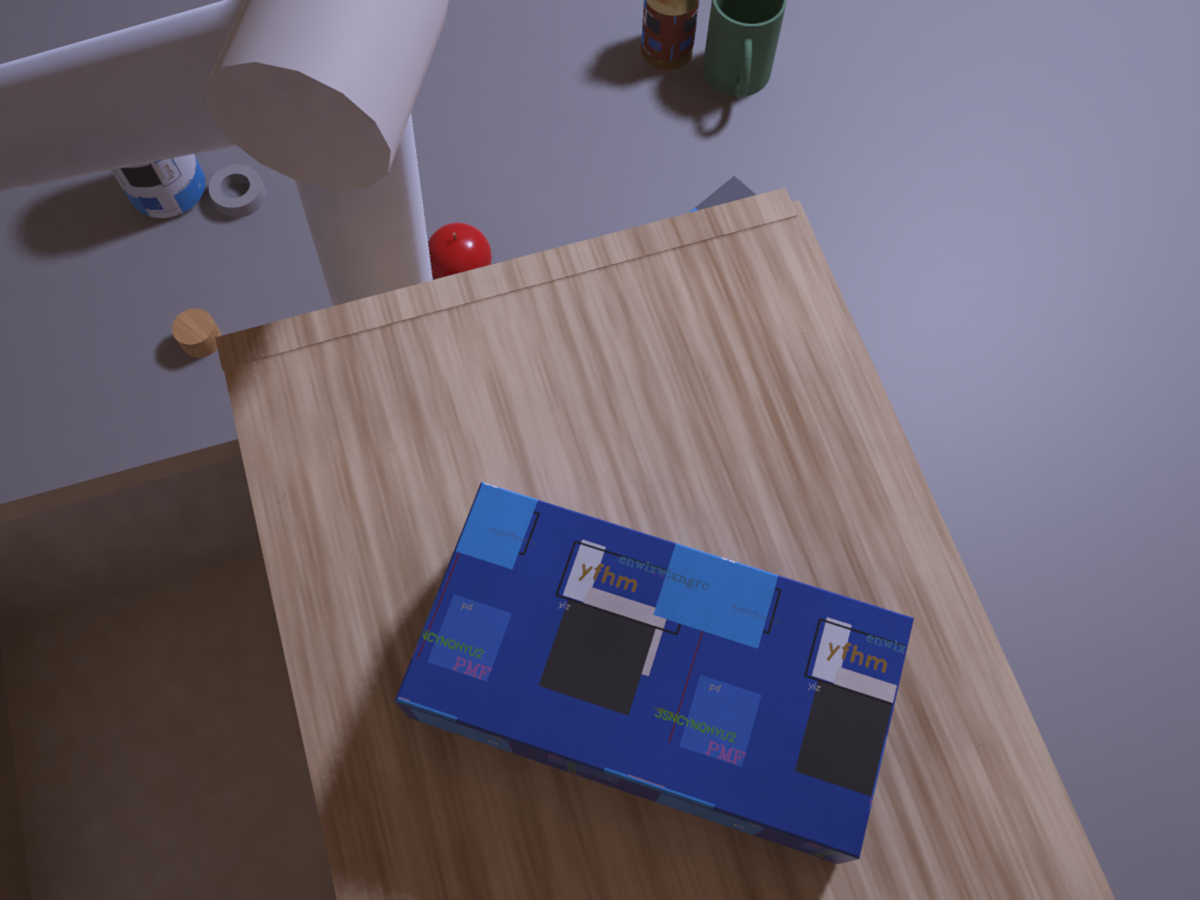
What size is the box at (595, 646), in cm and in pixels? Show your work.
Real span ≈ 15.2 cm
Endpoints: (437, 594), (884, 743)
Apparent span = √((884 − 437)² + (743 − 594)²) = 471 px
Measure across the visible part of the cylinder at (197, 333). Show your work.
Real span ≈ 5.0 cm
Endpoints: (183, 311), (210, 353)
Apparent span = √((210 − 183)² + (353 − 311)²) = 50 px
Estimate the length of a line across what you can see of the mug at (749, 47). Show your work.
Real span ≈ 7.7 cm
Endpoints: (706, 41), (775, 51)
Apparent span = √((775 − 706)² + (51 − 41)²) = 70 px
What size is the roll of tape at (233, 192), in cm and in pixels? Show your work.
Real span ≈ 5.5 cm
Endpoints: (214, 202), (260, 179)
Apparent span = √((260 − 214)² + (202 − 179)²) = 51 px
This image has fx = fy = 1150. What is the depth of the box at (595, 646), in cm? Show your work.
Distance from the camera = focal length × real span / apparent span = 1150 × 15.2 / 471 = 37.1 cm
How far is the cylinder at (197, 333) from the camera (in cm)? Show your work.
Distance from the camera = focal length × real span / apparent span = 1150 × 5.0 / 50 = 115.0 cm
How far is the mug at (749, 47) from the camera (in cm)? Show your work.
Distance from the camera = focal length × real span / apparent span = 1150 × 7.7 / 70 = 126.5 cm
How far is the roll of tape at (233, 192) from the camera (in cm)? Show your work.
Distance from the camera = focal length × real span / apparent span = 1150 × 5.5 / 51 = 124.0 cm
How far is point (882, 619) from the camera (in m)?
0.380
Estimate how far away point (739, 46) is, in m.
1.248
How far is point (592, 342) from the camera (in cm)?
45.6
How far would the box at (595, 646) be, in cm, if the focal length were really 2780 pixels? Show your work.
Distance from the camera = focal length × real span / apparent span = 2780 × 15.2 / 471 = 89.7 cm
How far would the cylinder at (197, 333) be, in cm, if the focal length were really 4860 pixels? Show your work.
Distance from the camera = focal length × real span / apparent span = 4860 × 5.0 / 50 = 486.0 cm
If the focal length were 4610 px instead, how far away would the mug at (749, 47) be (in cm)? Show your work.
Distance from the camera = focal length × real span / apparent span = 4610 × 7.7 / 70 = 507.1 cm
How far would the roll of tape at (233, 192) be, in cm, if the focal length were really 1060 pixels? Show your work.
Distance from the camera = focal length × real span / apparent span = 1060 × 5.5 / 51 = 114.3 cm
